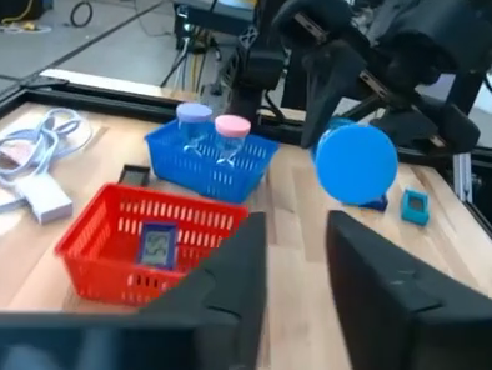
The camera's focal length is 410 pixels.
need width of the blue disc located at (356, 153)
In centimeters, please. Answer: around 4.4 cm
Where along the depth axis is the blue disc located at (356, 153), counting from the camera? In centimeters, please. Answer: around 21.8 cm
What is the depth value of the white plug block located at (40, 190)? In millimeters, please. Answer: around 445 mm
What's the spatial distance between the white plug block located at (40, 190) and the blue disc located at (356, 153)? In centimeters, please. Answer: around 37.5 cm
